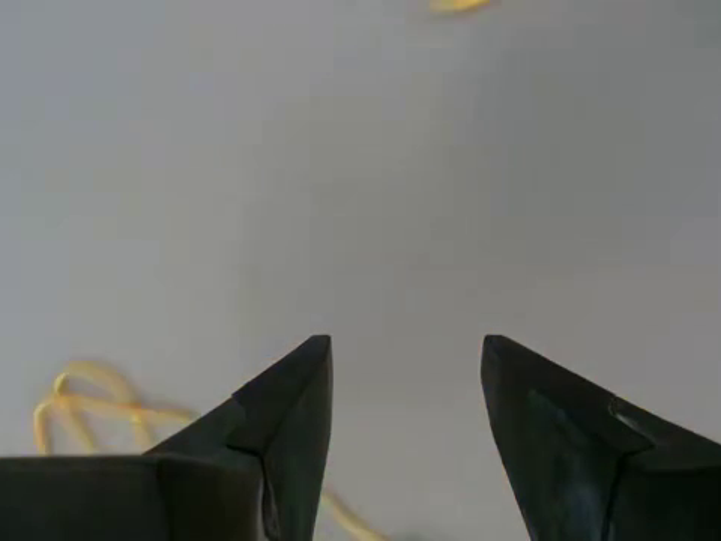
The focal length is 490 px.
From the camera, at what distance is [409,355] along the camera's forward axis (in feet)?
0.533

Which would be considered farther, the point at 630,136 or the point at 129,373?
the point at 129,373

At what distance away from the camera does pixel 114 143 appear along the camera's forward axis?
0.150 metres

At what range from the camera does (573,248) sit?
143 millimetres

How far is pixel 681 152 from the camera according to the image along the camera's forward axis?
5.14 inches

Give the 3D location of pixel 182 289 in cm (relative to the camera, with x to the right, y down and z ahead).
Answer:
(-6.0, 0.6, 16.5)

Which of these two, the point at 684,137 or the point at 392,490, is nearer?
the point at 684,137

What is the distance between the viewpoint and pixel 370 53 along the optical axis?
0.132 meters

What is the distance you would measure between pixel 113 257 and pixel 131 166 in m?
0.033

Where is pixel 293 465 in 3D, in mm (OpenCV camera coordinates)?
(-10, 29, 71)

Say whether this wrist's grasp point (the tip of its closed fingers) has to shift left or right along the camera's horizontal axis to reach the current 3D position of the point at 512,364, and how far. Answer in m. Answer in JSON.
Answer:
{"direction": "right", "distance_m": 0.017}

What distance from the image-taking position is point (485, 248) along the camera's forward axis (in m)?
0.147

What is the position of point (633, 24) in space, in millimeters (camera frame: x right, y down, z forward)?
(69, -62, 121)

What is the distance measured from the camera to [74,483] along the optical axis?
3.5 centimetres

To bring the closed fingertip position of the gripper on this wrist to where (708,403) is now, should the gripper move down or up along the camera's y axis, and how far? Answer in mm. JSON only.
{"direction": "down", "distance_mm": 23}

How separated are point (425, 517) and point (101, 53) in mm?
193

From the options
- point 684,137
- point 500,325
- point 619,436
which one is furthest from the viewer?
point 500,325

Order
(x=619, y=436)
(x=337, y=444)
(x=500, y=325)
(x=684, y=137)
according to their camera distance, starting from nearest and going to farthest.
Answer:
(x=619, y=436)
(x=684, y=137)
(x=500, y=325)
(x=337, y=444)

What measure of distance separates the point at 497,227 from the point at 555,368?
0.216 ft

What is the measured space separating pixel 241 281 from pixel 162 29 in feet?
0.253

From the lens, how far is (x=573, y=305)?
14.9 centimetres

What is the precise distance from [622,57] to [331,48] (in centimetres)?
7.6

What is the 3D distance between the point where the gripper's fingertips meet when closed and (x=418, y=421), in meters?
0.071

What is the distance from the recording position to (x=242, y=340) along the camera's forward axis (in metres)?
0.169

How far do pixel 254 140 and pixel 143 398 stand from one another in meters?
0.108

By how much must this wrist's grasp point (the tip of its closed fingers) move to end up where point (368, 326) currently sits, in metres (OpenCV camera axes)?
(-0.008, -0.002, 0.051)
